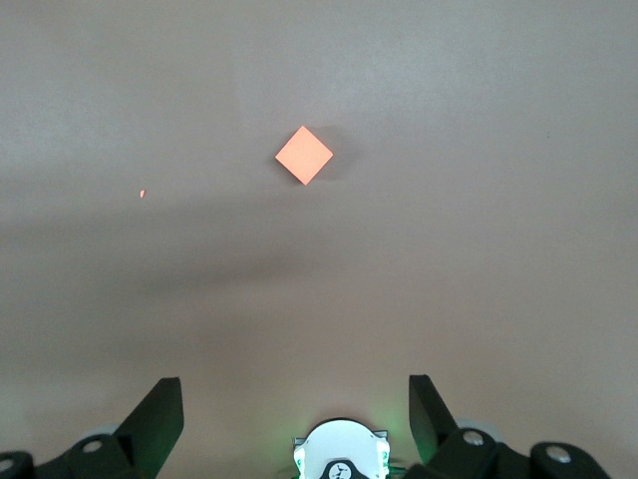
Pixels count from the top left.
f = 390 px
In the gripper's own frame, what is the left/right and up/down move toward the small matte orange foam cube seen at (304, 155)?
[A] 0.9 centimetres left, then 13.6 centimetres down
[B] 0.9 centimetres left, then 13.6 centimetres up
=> [B] 0.9 centimetres left, then 13.6 centimetres up
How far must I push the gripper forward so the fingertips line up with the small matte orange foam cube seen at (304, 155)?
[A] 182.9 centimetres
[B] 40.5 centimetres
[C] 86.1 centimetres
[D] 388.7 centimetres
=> [B] 40.5 centimetres
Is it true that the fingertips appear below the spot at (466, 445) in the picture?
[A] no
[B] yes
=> [A] no
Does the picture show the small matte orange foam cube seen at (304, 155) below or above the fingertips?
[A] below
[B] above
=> [B] above
